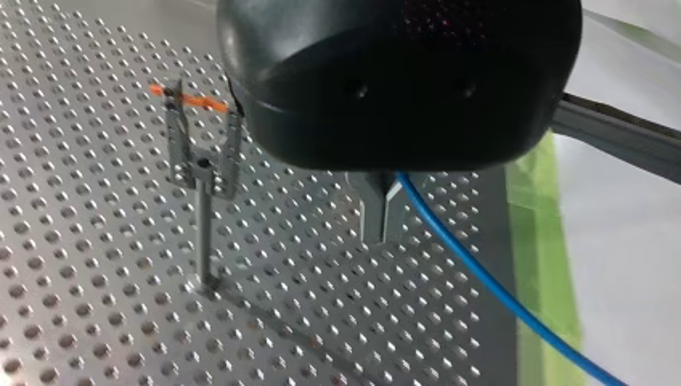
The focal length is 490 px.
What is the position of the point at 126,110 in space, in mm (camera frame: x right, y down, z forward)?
(-176, -78, 392)

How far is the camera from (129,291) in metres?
0.315

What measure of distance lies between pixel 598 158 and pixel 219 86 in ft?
1.233

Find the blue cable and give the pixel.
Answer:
(484, 282)

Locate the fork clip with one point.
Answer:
(203,156)

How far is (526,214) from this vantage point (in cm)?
43.2

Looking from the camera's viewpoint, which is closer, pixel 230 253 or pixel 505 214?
pixel 230 253

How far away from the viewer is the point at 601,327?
38.2cm

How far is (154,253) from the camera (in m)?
0.330

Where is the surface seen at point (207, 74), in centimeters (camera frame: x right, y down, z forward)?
(-12.3, -11.9, 43.5)

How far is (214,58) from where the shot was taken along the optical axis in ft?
1.473

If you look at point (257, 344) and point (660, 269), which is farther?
point (660, 269)

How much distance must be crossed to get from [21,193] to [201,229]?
0.500 feet

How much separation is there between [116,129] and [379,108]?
0.356 meters

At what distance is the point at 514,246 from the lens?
0.408m

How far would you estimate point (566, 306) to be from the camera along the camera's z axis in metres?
0.386

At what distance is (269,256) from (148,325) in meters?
0.090

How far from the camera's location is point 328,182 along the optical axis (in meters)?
0.399

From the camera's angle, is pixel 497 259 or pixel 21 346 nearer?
pixel 21 346
